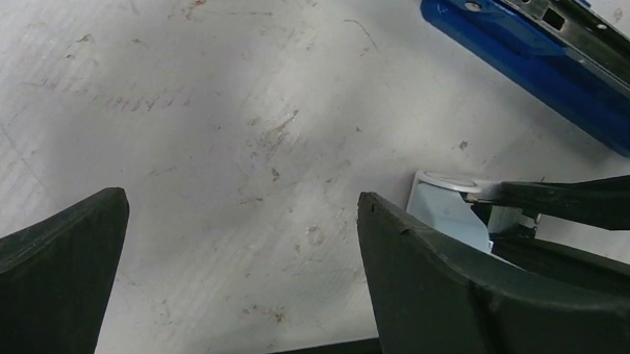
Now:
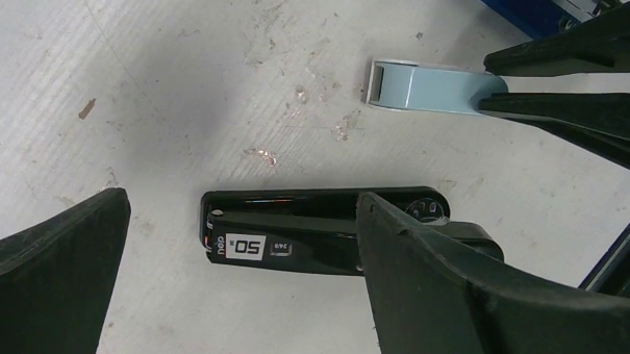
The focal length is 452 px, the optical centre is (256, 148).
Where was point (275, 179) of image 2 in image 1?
[283, 339]
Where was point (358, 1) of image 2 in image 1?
[387, 110]
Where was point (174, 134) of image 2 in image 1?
[147, 301]
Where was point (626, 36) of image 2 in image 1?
moved
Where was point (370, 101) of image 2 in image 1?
hidden
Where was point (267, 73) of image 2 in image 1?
[269, 212]
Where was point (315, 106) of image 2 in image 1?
[332, 246]
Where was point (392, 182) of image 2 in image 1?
hidden
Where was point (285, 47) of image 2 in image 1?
[293, 176]
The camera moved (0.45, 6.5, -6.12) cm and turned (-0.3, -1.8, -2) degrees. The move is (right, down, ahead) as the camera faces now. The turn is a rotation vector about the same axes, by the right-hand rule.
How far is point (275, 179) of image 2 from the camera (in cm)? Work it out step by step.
Same point in image 1: (283, 339)
Lens distortion: small
With the camera's turn undone = (283, 339) rotated by (0.3, 1.8, 2) degrees = (291, 338)
Shift in y = 338 - 179 = 159 px
Pixels from centre = 338 - 148 = 190 px
Depth = (focal length * move down - pixels from centre * move ahead) / shift = (452 * 6.5 - 190 * (-6.12)) / 159 = (2938 - (-1162.8)) / 159 = 4100.8 / 159 = 25.8 cm
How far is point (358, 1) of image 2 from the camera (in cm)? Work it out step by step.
Same point in image 1: (387, 110)
Lens distortion: small
With the camera's turn undone = (387, 110) rotated by (0.3, 1.8, 2) degrees = (404, 112)
Shift in y = 112 - 1 = 111 px
Pixels from centre = 112 - 148 = -36 px
Depth = (focal length * move down - pixels from centre * move ahead) / shift = (452 * 6.5 - (-36) * (-6.12)) / 111 = (2938 - 220.32) / 111 = 2717.68 / 111 = 24.5 cm
